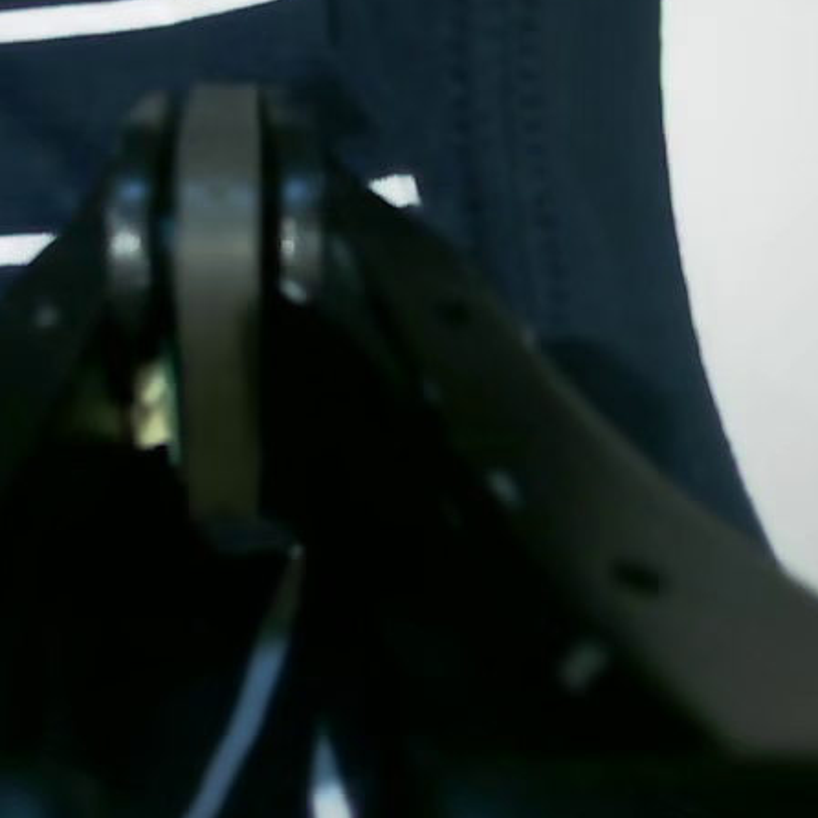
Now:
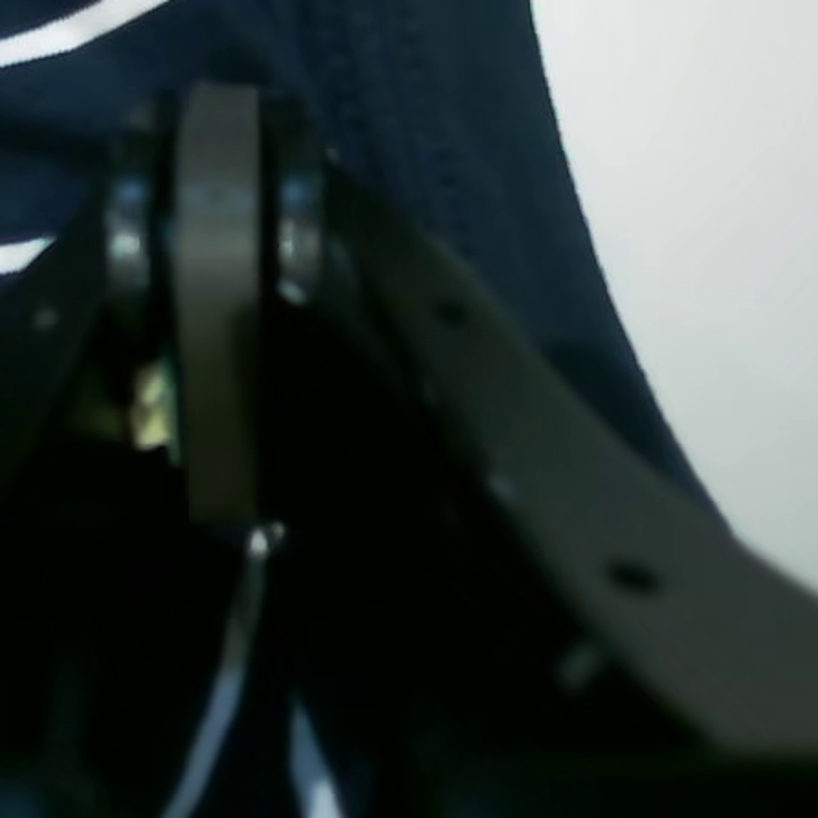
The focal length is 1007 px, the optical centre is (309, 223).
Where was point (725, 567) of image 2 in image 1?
on the gripper
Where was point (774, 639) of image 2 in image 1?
on the gripper
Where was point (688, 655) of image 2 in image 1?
on the gripper
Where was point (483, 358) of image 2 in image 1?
on the gripper
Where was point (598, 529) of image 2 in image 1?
on the gripper
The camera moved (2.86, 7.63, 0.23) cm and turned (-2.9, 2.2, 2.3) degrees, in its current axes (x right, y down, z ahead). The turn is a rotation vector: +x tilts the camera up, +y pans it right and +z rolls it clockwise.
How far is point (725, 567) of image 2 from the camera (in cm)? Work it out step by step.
In image 1: it moves with the camera, so can't triangulate
Depth ≈ 6.1 cm
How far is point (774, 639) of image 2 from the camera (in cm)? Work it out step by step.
In image 1: it moves with the camera, so can't triangulate
Depth ≈ 5.5 cm
